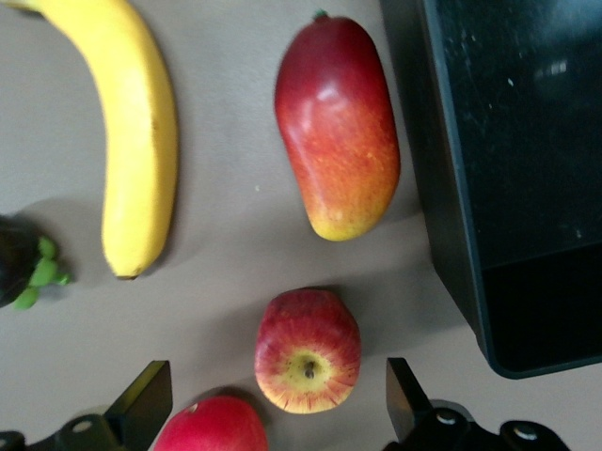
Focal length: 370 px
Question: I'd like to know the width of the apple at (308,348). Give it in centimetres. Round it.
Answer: 6

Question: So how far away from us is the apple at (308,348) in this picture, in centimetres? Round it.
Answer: 20

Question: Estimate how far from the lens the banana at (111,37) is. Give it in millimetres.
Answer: 197

